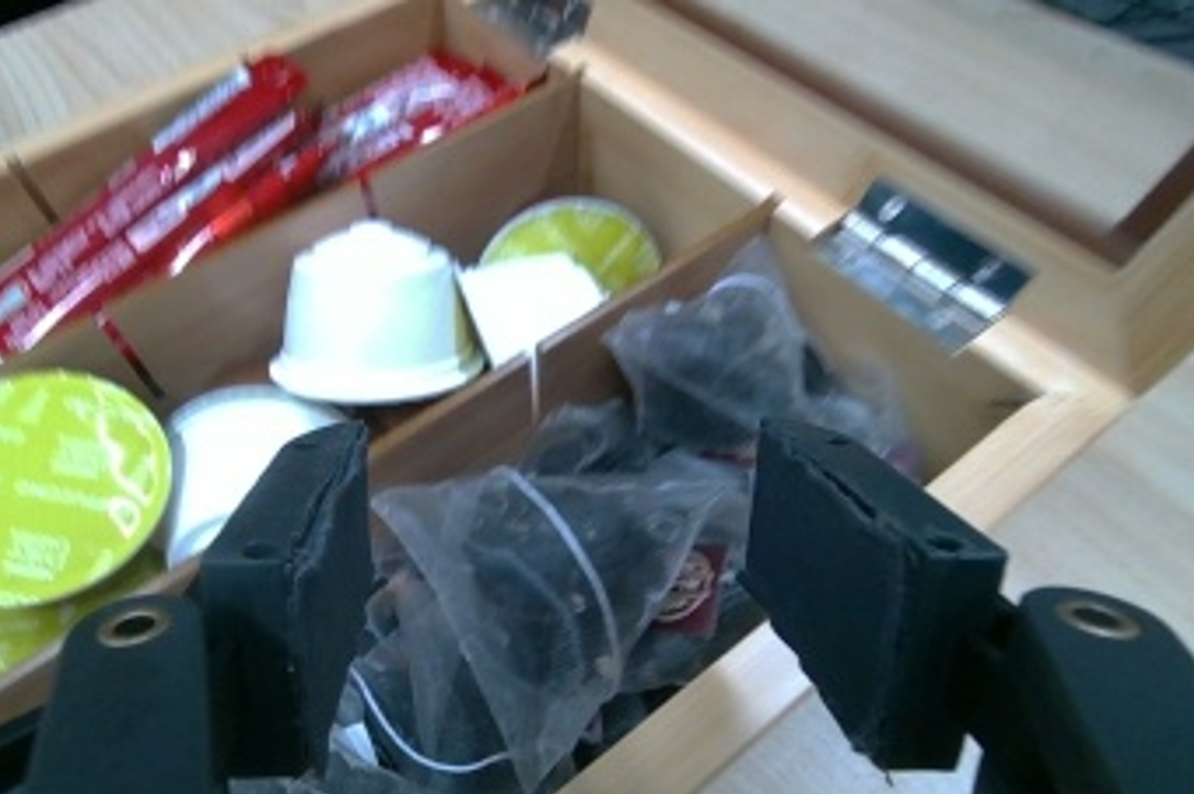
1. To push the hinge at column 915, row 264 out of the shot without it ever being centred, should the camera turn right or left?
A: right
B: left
B
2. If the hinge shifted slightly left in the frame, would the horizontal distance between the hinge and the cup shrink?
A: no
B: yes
B
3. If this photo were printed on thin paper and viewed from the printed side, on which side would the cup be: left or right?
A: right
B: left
B
